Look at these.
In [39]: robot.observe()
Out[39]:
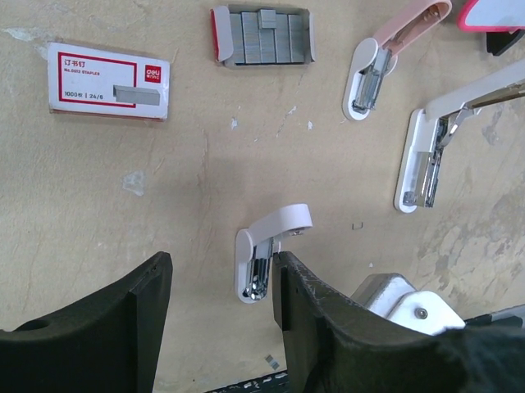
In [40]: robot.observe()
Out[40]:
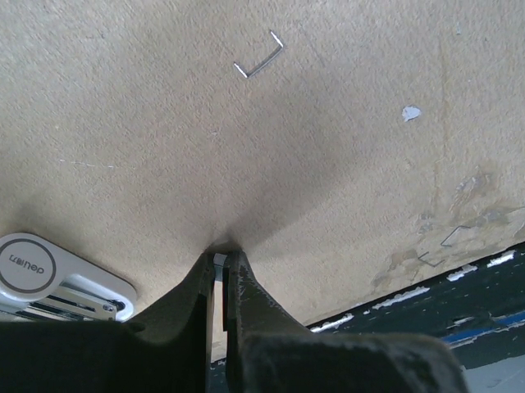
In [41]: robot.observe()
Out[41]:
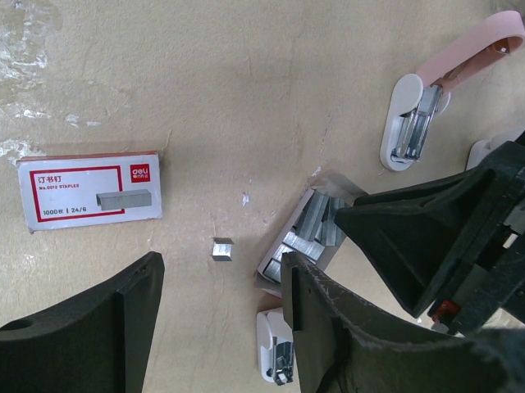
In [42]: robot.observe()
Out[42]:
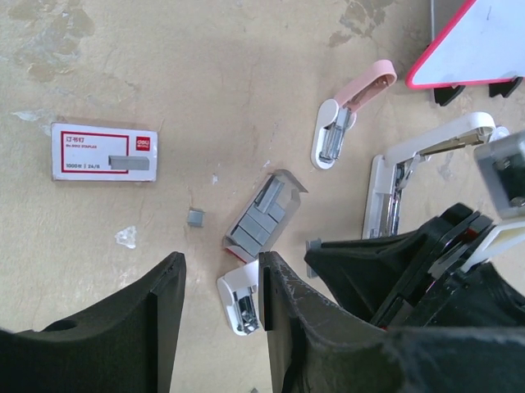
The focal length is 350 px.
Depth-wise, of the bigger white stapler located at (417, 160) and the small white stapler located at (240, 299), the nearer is the small white stapler.
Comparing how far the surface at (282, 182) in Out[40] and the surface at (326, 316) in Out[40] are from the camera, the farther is the surface at (326, 316) in Out[40].
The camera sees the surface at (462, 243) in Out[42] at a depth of 20.6 centimetres.
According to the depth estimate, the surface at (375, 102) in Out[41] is 25.1 centimetres from the camera.
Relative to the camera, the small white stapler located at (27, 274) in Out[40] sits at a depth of 11.9 centimetres.
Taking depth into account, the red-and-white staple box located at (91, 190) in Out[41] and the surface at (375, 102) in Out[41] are 19.3 centimetres apart.
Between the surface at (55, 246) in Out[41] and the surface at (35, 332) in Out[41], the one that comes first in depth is the surface at (35, 332) in Out[41].
